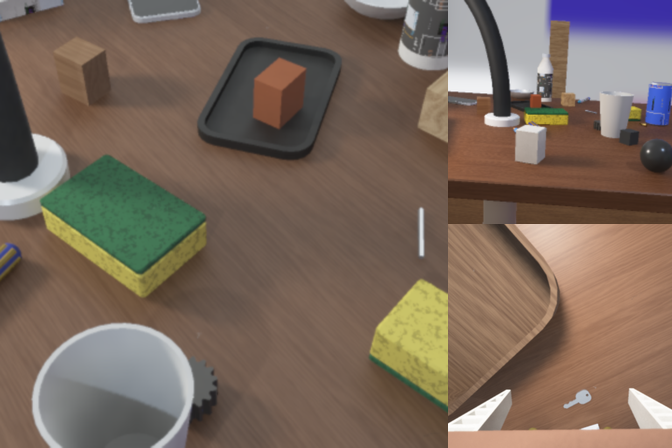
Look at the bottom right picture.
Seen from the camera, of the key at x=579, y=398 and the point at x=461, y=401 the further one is the key at x=579, y=398.
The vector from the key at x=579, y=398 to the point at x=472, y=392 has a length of 131mm.
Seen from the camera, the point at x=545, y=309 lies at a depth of 201mm.
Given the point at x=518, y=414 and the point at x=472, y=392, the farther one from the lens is the point at x=518, y=414.
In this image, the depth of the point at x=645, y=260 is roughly 186mm.
